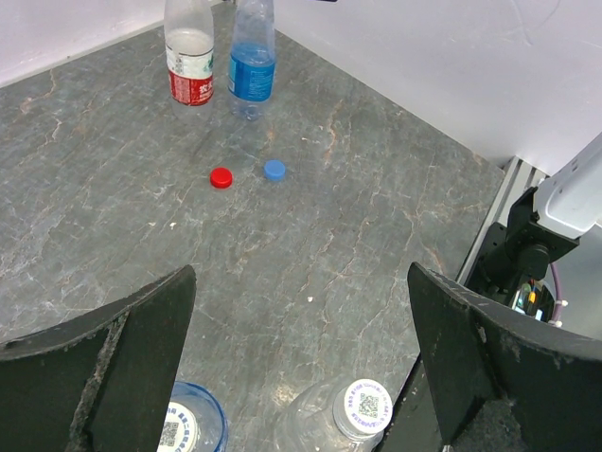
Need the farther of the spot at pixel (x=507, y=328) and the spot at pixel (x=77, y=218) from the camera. the spot at pixel (x=77, y=218)
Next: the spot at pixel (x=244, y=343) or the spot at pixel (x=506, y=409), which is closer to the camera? the spot at pixel (x=506, y=409)
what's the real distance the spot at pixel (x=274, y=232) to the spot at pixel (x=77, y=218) about 251 mm
